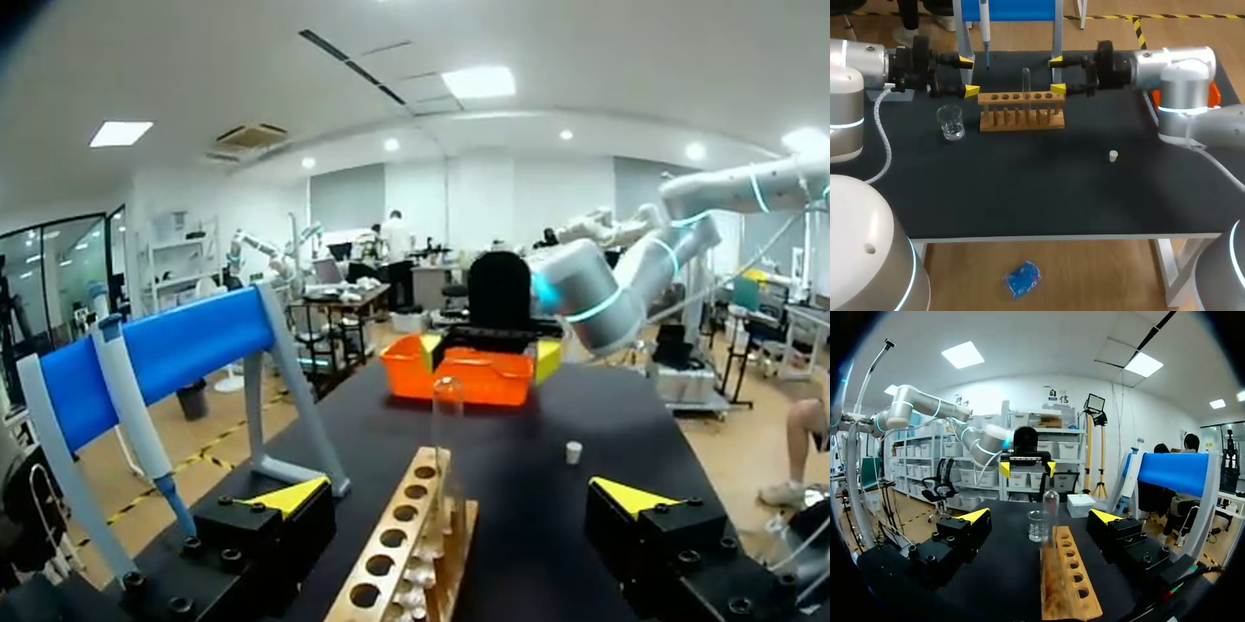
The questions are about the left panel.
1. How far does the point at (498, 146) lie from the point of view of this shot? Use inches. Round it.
184 inches
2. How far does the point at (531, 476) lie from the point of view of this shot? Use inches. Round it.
16 inches
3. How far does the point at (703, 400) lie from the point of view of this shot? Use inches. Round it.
66 inches
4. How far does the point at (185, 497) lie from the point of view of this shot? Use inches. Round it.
52 inches
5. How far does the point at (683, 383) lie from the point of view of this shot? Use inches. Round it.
67 inches
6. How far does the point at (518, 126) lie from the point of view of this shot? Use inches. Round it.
148 inches
